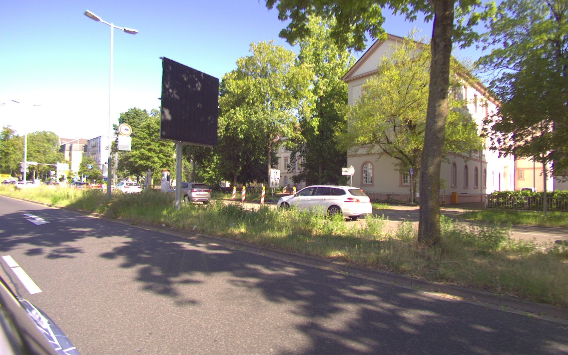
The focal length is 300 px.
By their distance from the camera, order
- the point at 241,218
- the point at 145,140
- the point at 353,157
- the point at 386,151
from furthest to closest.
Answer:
1. the point at 145,140
2. the point at 353,157
3. the point at 386,151
4. the point at 241,218

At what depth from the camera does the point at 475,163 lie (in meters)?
31.8

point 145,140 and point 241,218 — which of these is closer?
point 241,218

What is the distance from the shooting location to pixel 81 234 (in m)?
8.15

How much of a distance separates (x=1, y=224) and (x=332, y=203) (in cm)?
1206

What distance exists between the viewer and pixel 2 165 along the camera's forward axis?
4436 centimetres

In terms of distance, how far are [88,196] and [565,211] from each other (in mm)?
23638

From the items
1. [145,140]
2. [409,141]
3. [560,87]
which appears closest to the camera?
[560,87]

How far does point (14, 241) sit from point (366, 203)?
10920 millimetres

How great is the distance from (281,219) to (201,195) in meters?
12.7

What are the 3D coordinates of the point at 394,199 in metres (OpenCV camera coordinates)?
(9.52, 1.84, 24.40)

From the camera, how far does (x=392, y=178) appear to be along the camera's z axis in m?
27.3

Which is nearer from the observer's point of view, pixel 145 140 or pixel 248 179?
pixel 248 179

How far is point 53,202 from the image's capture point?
689 inches

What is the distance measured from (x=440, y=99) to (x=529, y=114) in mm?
11843

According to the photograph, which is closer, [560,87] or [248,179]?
[560,87]

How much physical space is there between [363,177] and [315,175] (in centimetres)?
866

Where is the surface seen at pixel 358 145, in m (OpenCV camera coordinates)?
(6.49, -2.49, 24.42)

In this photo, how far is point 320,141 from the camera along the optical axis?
1285 inches

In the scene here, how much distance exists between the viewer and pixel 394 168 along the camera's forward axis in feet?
89.0

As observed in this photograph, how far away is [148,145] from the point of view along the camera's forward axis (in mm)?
49363

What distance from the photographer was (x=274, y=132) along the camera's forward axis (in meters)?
30.5

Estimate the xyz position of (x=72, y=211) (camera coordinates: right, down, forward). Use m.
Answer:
(-10.27, 1.70, 14.60)
